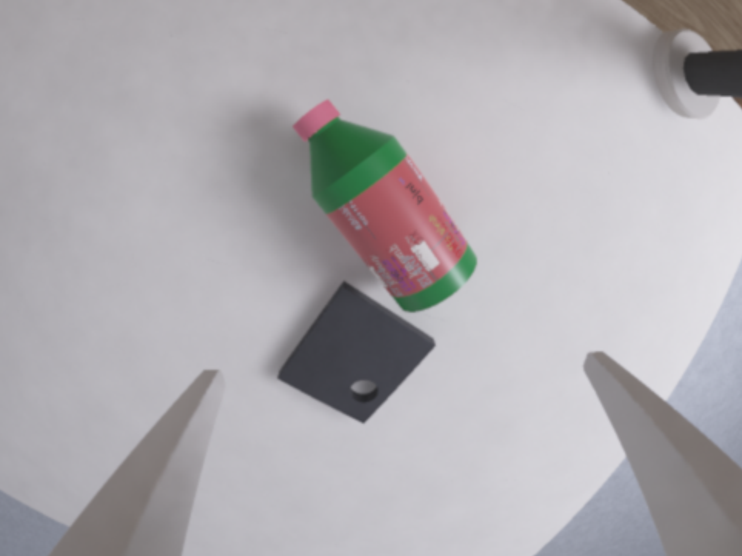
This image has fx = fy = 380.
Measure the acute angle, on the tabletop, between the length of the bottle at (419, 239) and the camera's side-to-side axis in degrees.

54°

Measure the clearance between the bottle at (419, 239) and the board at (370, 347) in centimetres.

2.2 cm

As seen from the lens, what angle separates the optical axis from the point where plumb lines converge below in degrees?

21°

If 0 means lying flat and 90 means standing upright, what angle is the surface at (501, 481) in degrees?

0°

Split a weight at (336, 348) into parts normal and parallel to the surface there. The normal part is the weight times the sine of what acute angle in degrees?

90°

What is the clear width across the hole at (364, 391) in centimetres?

2.6 cm

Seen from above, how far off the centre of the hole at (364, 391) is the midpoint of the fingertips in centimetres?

15.9 cm

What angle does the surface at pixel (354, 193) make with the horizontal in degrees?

13°

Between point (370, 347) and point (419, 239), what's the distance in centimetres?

12.4 cm

